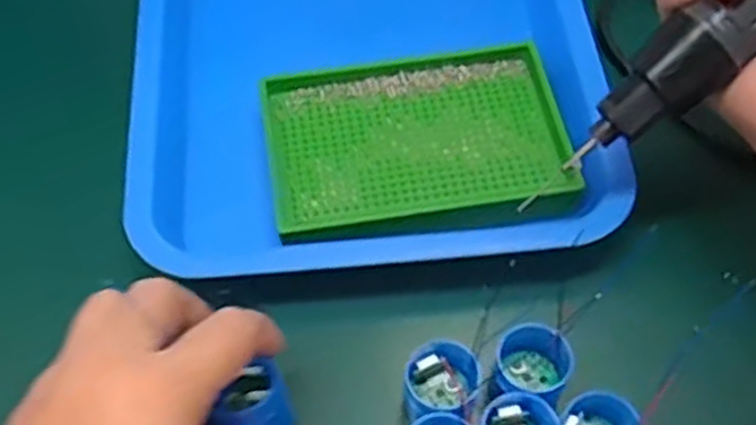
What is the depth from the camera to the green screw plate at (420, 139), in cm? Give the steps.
Opposite edges: (268, 165), (564, 124)
Real size across the line of sight: about 14.1 cm
Size in the image = sqrt((564 - 268)^2 + (165 - 124)^2) = 299 px
Focal length: about 840 px
Depth = focal length * real size / size in the image = 840 * 14.1 / 299 = 39.6 cm
